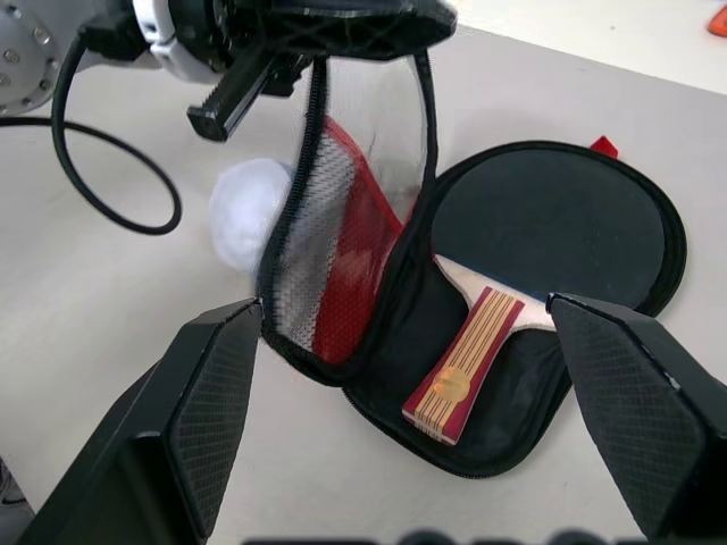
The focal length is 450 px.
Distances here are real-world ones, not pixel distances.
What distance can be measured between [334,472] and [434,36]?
0.210m

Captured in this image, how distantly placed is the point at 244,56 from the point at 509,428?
0.727ft

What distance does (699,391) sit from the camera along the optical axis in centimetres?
6.4

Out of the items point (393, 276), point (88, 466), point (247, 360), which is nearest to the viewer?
point (88, 466)

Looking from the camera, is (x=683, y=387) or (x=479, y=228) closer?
(x=683, y=387)

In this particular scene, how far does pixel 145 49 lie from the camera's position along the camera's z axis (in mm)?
190

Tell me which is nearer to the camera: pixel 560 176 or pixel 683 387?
pixel 683 387

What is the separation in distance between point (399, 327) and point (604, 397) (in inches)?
7.96

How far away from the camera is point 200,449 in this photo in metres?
0.068

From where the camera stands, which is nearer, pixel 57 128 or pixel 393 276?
pixel 57 128

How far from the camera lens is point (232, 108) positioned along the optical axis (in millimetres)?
159

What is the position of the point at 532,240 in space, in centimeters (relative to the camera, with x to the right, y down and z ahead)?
(12.5, -2.3, 31.7)

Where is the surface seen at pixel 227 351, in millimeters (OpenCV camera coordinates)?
(-24, 15, 82)

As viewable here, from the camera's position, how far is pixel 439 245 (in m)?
0.317

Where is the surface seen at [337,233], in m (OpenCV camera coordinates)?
(-0.010, -0.020, 0.236)

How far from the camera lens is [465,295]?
294 millimetres

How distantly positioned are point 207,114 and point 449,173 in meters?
0.247

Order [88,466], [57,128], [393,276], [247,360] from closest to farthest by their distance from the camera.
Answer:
[88,466] → [247,360] → [57,128] → [393,276]

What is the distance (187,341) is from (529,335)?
239mm

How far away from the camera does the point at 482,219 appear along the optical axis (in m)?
0.330

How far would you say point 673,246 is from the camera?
30.3 cm

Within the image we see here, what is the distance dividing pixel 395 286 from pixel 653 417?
0.747 ft

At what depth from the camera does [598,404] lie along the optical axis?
8.6 cm
